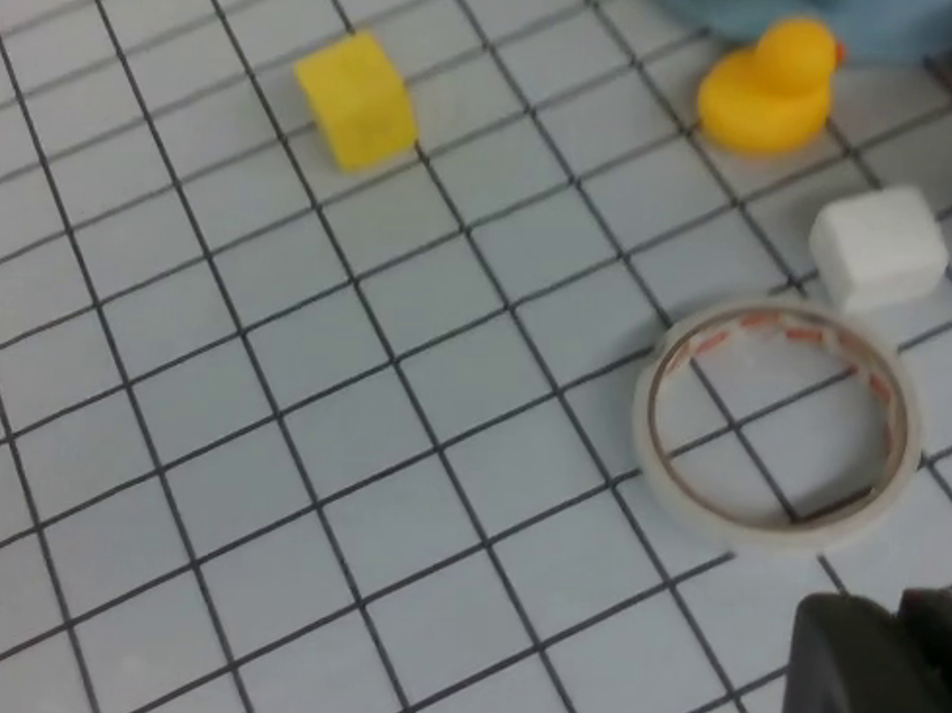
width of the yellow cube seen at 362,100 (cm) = 3.8
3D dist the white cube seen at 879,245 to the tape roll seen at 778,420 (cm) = 6.8
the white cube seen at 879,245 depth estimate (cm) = 40.2
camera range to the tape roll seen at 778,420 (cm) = 40.6
